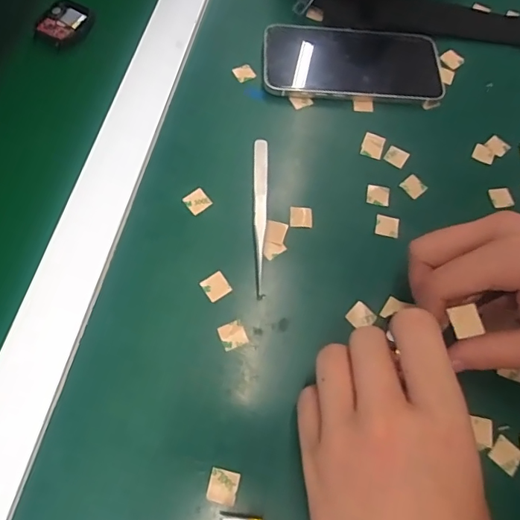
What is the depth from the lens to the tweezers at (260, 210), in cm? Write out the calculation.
Edges: (260, 139), (258, 299)
Physical size across the line of sight ≈ 10.9 cm
Size in pixels = √((260 − 258)² + (299 − 139)²) = 160 px
Focal length ≈ 480 px
Depth = focal length × physical size / size in pixels = 480 × 10.9 / 160 = 32.7 cm
